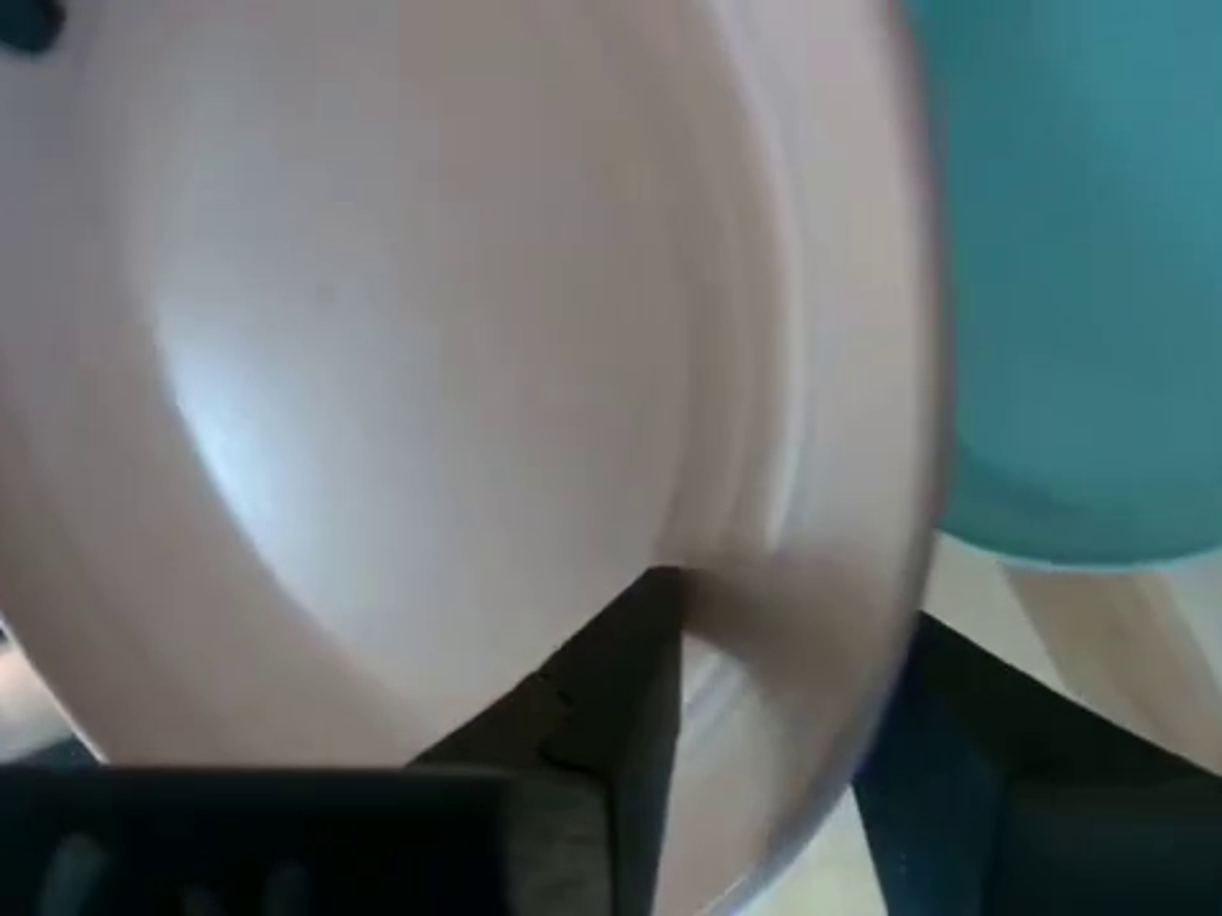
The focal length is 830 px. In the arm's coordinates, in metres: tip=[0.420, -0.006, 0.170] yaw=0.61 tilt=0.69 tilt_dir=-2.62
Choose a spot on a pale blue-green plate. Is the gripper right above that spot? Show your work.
Pale blue-green plate: at (1220, 154)
Where the gripper would land: (765, 607)
Error right in the picture ~ 0.019 m
Error up in the picture ~ 0.064 m
Picture right, in the arm's axes = (cos(yaw), sin(yaw)) = (cos(0.61), sin(0.61)) = (0.820, 0.573)
Picture up, in the arm's axes = (-sin(yaw), cos(yaw)) = (-0.573, 0.820)
Move = error right * picture right + error up * picture up = 0.019 * (0.820, 0.573) + 0.064 * (-0.573, 0.820) = (-0.021, 0.063) m
New position = tip + move = (0.420, -0.006) + (-0.021, 0.063) = (0.399, 0.057) m
Length of the move = sqrt((-0.021)**2 + 0.063**2) = 0.066 m
Lined up (within 0.02 m)? 0.066 >= 0.02, so no
